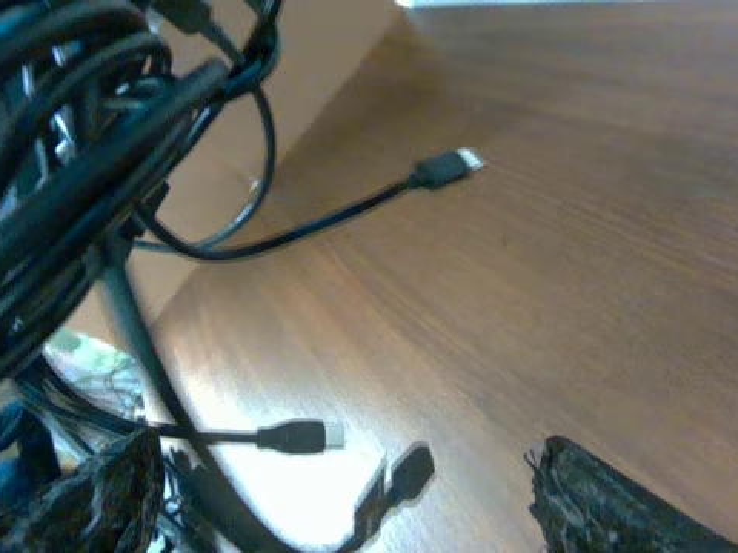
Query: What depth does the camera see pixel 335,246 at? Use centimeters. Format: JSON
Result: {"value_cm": 66.5}
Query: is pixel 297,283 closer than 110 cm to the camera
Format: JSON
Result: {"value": true}
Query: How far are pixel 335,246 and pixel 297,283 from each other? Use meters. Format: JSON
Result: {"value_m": 0.075}
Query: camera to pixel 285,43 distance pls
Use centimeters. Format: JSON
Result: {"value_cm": 84.7}
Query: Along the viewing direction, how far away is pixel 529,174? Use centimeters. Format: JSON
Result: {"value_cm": 50.7}
